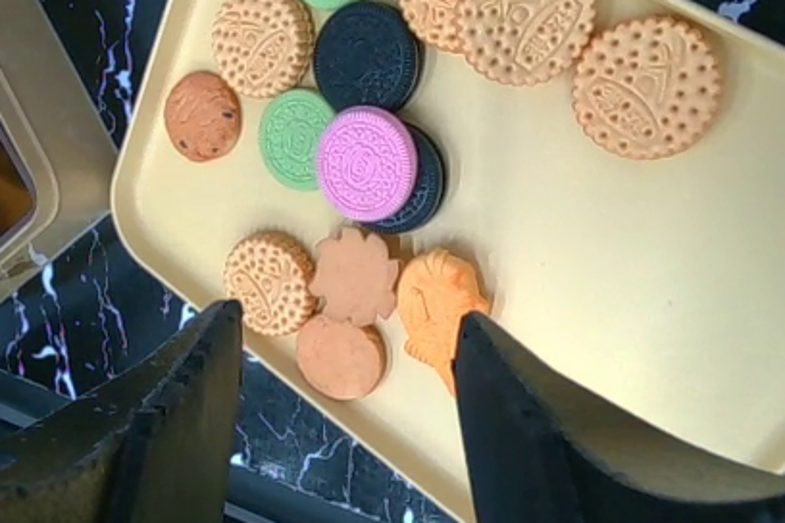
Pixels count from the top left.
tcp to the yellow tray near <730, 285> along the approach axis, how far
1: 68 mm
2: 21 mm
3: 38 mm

1: 68 mm

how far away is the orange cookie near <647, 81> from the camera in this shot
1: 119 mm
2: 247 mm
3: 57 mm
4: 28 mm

2: 247 mm

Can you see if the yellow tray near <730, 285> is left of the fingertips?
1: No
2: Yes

1: No

